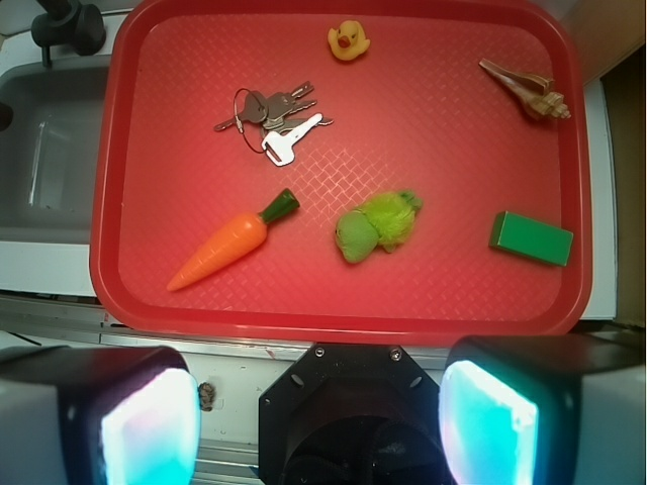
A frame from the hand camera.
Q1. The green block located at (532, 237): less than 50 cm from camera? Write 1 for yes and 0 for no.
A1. 1

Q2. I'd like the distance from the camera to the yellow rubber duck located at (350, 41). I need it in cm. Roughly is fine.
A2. The estimated depth of the yellow rubber duck located at (350, 41) from the camera is 27 cm.

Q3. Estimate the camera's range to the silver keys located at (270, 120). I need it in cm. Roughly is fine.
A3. The distance from the camera to the silver keys located at (270, 120) is 28 cm.

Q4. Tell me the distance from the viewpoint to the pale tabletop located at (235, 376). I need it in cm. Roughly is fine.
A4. The estimated depth of the pale tabletop located at (235, 376) from the camera is 27 cm.

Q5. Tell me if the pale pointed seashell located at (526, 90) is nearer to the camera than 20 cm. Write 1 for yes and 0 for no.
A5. 0

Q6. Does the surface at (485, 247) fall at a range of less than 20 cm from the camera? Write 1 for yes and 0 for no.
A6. 0

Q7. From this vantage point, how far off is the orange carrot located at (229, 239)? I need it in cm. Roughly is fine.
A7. From the lens, the orange carrot located at (229, 239) is about 26 cm away.

